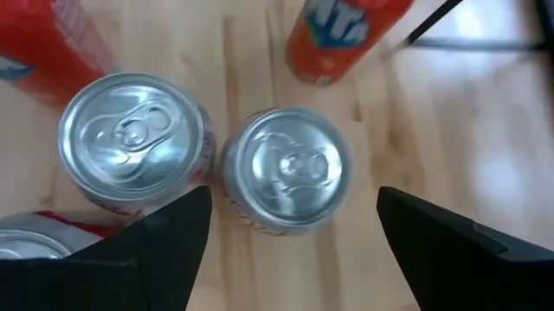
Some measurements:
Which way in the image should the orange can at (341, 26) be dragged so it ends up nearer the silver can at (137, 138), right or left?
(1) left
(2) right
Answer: 1
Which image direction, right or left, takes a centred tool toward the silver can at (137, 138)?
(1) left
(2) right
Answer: 1
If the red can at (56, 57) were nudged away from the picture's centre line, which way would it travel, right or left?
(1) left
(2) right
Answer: 1
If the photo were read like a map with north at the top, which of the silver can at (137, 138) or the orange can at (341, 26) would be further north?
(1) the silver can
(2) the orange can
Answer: 2
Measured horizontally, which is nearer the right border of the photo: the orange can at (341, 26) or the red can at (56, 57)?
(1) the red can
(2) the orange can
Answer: 2
